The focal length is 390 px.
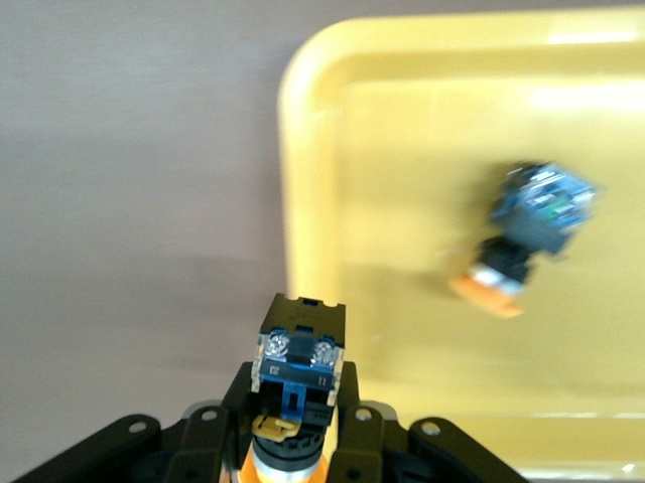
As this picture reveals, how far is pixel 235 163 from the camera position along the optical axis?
0.224 m

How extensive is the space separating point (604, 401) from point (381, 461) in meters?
0.252

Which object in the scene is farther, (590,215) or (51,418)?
(51,418)

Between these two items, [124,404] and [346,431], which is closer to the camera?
[346,431]

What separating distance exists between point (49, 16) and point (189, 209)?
0.402 feet

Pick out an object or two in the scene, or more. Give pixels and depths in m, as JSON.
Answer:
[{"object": "yellow button", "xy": [298, 356], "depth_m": 0.127}]

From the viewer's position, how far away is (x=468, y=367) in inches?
10.15

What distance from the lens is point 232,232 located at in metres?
0.237

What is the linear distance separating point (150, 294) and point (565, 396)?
0.285 metres

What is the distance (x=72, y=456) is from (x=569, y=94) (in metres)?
0.259

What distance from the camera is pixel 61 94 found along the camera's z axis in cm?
21.6

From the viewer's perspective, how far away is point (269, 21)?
20.1cm

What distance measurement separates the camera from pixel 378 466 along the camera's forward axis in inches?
3.51

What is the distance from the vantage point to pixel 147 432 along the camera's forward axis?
0.107 metres

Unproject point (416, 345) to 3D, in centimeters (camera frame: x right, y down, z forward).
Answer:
(6.0, 6.7, 25.4)

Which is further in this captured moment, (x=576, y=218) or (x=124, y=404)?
(x=124, y=404)

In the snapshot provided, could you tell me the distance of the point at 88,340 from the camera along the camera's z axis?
0.264m

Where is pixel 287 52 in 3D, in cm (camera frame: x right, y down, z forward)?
(-2.0, -10.1, 20.6)
